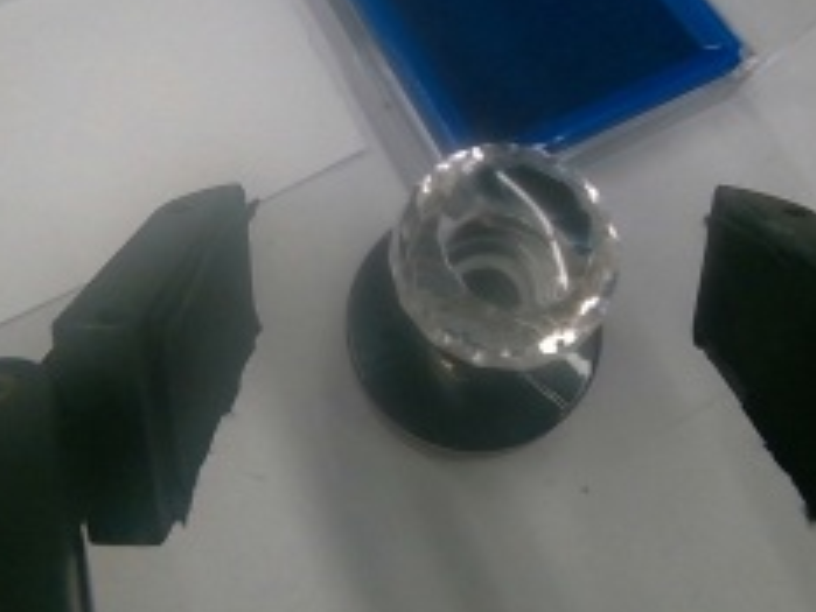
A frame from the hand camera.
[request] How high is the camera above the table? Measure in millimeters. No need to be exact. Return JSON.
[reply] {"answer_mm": 174}
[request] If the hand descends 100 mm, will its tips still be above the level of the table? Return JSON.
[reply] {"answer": false}
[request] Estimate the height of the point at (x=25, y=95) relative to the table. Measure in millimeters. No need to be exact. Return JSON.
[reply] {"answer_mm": 0}
